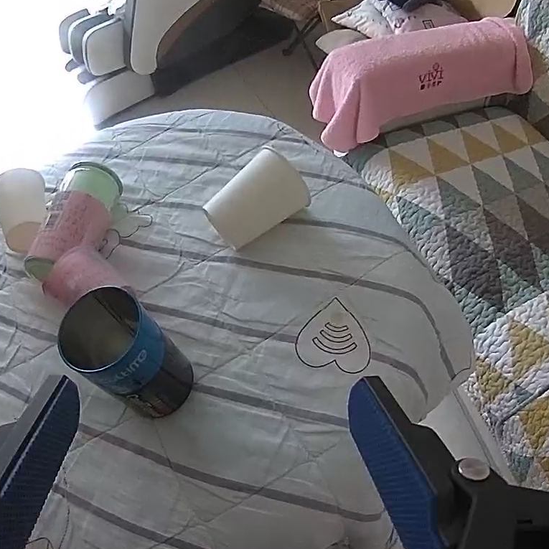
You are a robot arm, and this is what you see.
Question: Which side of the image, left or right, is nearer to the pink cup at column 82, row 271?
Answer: left

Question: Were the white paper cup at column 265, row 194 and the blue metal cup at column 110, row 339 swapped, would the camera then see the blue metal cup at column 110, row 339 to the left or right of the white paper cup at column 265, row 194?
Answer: right

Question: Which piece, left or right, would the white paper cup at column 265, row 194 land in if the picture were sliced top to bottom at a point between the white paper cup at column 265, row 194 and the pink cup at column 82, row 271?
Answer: right

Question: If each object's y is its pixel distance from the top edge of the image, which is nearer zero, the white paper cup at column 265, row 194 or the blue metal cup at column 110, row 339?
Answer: the white paper cup

